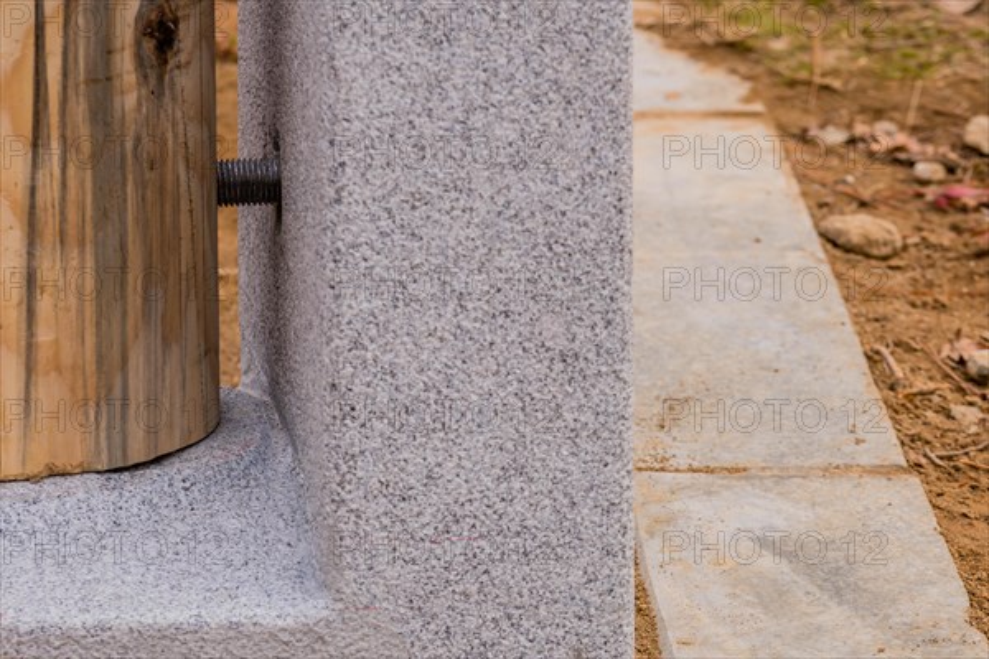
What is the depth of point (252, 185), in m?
4.124
